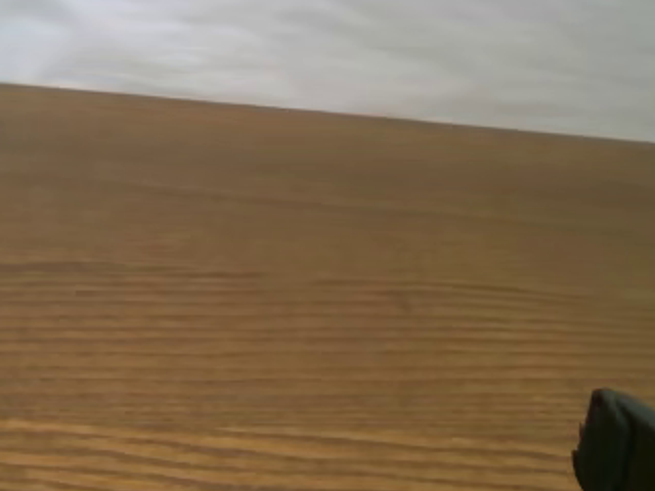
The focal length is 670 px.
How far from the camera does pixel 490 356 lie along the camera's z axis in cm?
38.5

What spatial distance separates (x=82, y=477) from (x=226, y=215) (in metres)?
0.222

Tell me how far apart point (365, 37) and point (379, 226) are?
0.215 metres

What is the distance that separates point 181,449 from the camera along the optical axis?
0.956 feet

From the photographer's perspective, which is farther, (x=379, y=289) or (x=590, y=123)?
(x=590, y=123)

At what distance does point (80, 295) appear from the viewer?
360 mm

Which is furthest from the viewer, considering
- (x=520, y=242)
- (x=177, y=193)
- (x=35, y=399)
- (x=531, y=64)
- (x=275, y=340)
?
(x=531, y=64)

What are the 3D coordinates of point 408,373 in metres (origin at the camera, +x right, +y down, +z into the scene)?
(0.041, 0.067, 0.361)

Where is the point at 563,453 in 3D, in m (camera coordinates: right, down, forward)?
(0.112, 0.099, 0.335)

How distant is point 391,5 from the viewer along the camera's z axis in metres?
0.590

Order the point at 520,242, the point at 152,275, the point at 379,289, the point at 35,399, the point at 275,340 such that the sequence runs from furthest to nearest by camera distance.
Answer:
the point at 520,242 → the point at 379,289 → the point at 152,275 → the point at 275,340 → the point at 35,399

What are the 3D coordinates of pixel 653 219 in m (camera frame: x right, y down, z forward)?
(0.260, -0.021, 0.564)

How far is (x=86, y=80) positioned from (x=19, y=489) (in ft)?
1.384

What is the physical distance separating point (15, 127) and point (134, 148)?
0.097 metres

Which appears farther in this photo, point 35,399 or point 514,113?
point 514,113

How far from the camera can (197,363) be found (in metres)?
0.335

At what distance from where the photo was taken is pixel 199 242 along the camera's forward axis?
42.4 cm

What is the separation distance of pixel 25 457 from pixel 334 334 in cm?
17.1

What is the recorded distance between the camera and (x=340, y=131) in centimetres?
60.1

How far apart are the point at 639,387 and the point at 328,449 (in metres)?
0.187

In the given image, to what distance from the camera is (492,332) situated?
40.3 centimetres

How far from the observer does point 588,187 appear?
1.954 ft

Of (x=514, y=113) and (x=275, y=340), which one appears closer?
(x=275, y=340)
